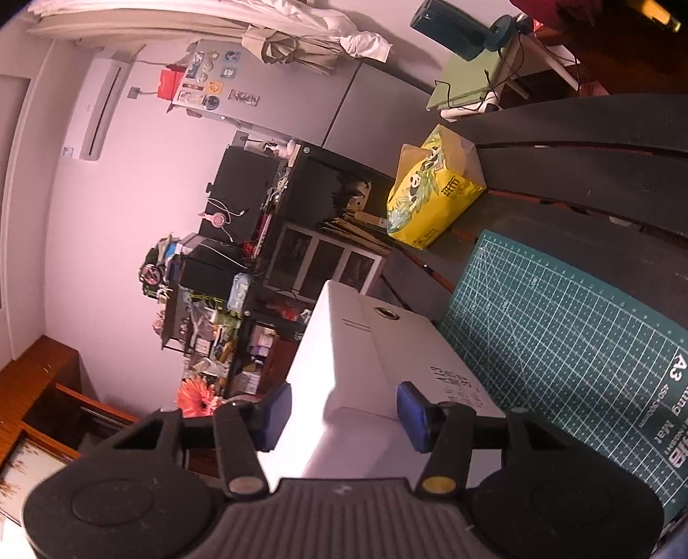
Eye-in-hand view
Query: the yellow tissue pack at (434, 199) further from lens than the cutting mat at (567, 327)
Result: Yes.
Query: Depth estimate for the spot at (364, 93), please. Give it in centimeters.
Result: Looks like 141 centimeters.
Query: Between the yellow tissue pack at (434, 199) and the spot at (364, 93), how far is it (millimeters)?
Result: I get 1335 millimeters.
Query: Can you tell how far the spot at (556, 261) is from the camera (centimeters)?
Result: That's 21 centimeters.
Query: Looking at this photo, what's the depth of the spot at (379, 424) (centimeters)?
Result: Depth: 12 centimeters.
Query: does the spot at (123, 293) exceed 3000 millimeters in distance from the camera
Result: No.
